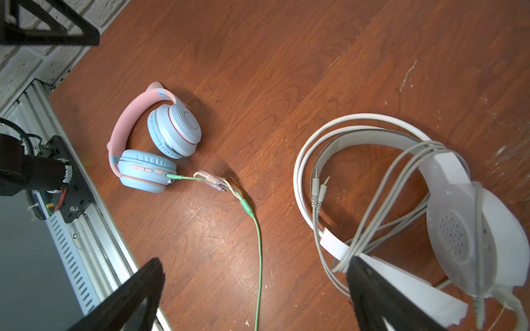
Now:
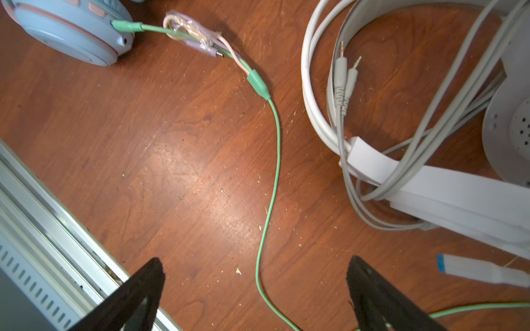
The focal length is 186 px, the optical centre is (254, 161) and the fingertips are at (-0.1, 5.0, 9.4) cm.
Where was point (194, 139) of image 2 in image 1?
[225, 213]
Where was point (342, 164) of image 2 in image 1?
[317, 244]
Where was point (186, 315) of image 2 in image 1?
out of view
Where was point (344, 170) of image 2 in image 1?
[318, 249]
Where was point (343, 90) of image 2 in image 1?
[317, 198]
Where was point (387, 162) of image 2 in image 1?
[344, 246]
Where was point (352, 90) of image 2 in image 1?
[323, 197]
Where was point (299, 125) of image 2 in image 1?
[296, 211]
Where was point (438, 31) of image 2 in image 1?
[386, 158]
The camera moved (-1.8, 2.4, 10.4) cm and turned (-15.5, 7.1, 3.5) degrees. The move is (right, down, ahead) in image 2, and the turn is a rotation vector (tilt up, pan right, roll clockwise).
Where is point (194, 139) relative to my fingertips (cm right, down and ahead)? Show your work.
In image 1: (225, 213)
Lens distortion: small, but non-square pixels can throw off triangulation
Depth ~ 21.1 cm
Right of the camera ~ -6.7 cm
Down from the camera ~ -2.3 cm
Offset = (right, down, depth) - fingertips = (-6.7, -2.3, 21.1) - (-0.1, 5.0, 9.4) = (-6.6, -7.3, 11.7) cm
If I closed now, would that point be between the fingertips? no
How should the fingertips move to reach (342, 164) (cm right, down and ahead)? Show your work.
In image 1: (317, 244)
Lens distortion: small
Corrected for the turn = (317, 244) rotated by (15.5, -7.1, -3.5) degrees = (291, 184)
Shift in x = 291 - 342 = -51 px
Pixels from centre = 291 - 254 = 37 px
Depth = (focal length * move right - pixels from centre * move ahead) / shift = (186 * (-1.8) - 37 * 10.4) / (-51) = (-334.8 - 384.8) / (-51) = -719.6 / (-51) = 14.1 cm
Right of the camera = (x - centre x) * depth / focal length = (342 - 254) * 14.1 / 186 = 6.7 cm
Down from the camera = (y - centre y) * depth / focal length = (164 - 161) * 14.1 / 186 = 0.2 cm
Offset = (right, down, depth) - fingertips = (6.7, 0.2, 14.1) - (-0.1, 5.0, 9.4) = (6.8, -4.8, 4.7) cm
If I closed now, would that point be between the fingertips? no
